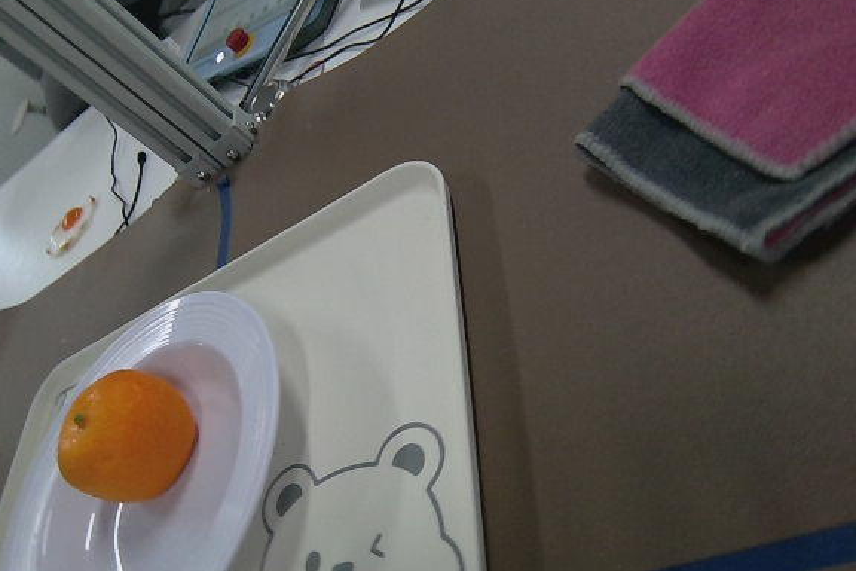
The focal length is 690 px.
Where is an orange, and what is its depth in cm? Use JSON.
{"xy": [128, 434], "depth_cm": 33.9}
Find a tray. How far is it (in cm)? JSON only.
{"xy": [369, 521], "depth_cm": 28.7}
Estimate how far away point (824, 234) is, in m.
0.235
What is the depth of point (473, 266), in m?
0.326
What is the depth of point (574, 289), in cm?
28.6
